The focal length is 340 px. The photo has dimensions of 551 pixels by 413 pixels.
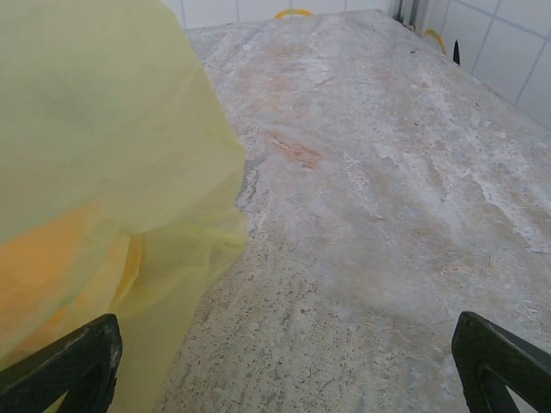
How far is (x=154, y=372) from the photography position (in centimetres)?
13.6

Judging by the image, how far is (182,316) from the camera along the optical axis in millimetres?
153

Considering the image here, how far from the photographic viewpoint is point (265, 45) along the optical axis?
0.386 m

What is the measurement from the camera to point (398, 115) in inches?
10.38

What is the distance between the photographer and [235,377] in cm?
13.3

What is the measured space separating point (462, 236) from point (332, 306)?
81 millimetres

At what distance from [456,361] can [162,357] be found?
109 mm

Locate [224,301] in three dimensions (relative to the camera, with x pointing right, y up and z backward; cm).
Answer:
(-2.3, -4.4, -15.7)

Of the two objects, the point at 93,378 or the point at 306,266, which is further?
the point at 306,266

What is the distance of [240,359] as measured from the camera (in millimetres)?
138

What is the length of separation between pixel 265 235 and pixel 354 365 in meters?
0.078

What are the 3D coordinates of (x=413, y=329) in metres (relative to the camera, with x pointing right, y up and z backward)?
(0.058, -0.052, -0.142)

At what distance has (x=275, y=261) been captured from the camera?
6.75 inches

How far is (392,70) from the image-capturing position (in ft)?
1.059

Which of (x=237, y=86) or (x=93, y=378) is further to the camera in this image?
(x=237, y=86)

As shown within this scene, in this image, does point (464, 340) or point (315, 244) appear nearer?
point (464, 340)

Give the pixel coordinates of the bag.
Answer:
(94, 171)

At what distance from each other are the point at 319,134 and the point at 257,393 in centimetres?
17.8
